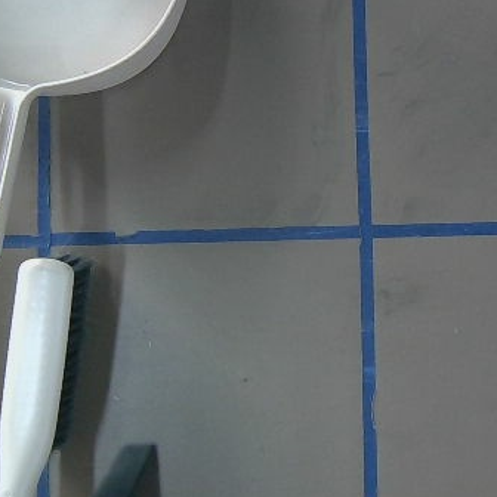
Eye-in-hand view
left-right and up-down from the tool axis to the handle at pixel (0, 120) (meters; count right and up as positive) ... [-0.22, 0.09]
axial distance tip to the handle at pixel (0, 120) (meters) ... 0.31
